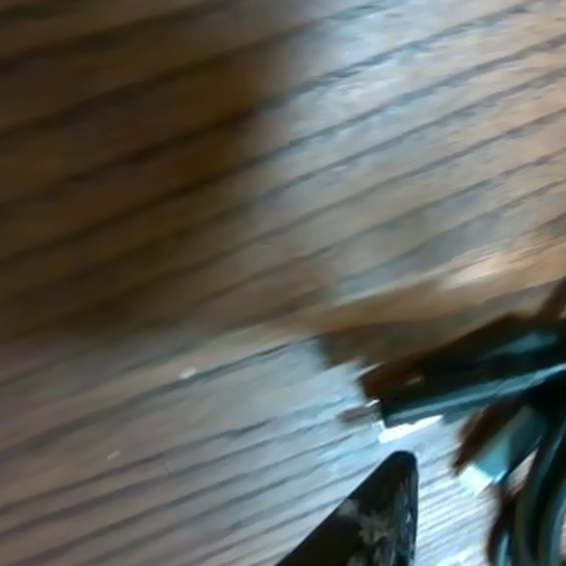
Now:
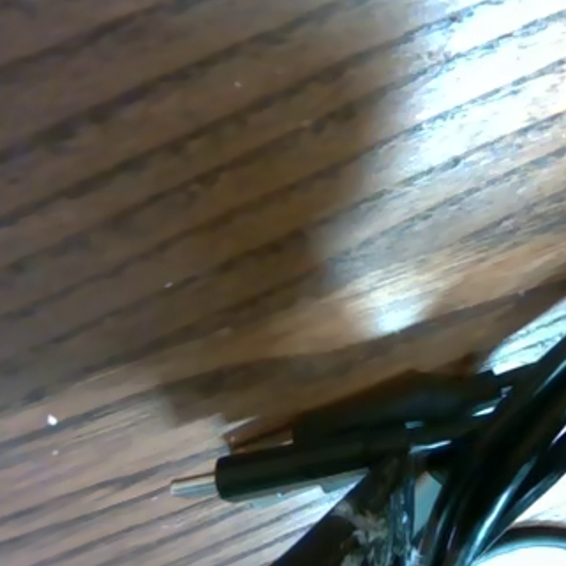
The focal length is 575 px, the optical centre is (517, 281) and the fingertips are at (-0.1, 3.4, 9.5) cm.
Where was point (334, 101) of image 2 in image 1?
[460, 102]
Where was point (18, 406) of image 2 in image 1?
[167, 358]
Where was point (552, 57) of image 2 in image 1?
out of view
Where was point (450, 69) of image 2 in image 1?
[551, 82]
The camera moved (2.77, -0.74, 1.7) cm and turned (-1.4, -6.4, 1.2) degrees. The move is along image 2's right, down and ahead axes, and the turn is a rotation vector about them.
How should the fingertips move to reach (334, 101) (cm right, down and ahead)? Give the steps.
Same point in image 1: (460, 102)
Lens distortion: small
With the camera's turn undone = (460, 102) rotated by (1.4, 6.4, -1.2) degrees = (520, 88)
Parallax in x = 520 - 334 = 186 px
Pixels from centre = 520 - 517 = 3 px
Depth = (focal length * move right - pixels from centre * move ahead) / parallax = (575 * 2.77 - 3 * 1.7) / 186 = (1592.75 - 5.1) / 186 = 1587.65 / 186 = 8.5 cm
Right of the camera = (x - centre x) * depth / focal length = (334 - 517) * 8.5 / 575 = -2.7 cm
Down from the camera = (y - centre y) * depth / focal length = (101 - 281) * 8.5 / 575 = -2.7 cm
Offset = (right, down, depth) - fingertips = (-2.7, -2.7, 8.5) - (-0.1, 3.4, 9.5) = (-2.6, -6.1, -1.0) cm
Is that point where the fingertips would close? no
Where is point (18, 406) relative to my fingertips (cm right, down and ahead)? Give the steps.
Same point in image 1: (167, 358)
Lens distortion: small
With the camera's turn undone = (167, 358) rotated by (1.4, 6.4, -1.2) degrees = (252, 346)
Parallax in x = 252 - 18 = 234 px
Pixels from centre = 252 - 517 = -265 px
Depth = (focal length * move right - pixels from centre * move ahead) / parallax = (575 * 2.77 - (-265) * 1.7) / 234 = (1592.75 - (-450.5)) / 234 = 2043.25 / 234 = 8.7 cm
Right of the camera = (x - centre x) * depth / focal length = (18 - 517) * 8.7 / 575 = -7.6 cm
Down from the camera = (y - centre y) * depth / focal length = (406 - 281) * 8.7 / 575 = 1.9 cm
Offset = (right, down, depth) - fingertips = (-7.6, 1.9, 8.7) - (-0.1, 3.4, 9.5) = (-7.5, -1.5, -0.8) cm
Is that point where the fingertips would close? no
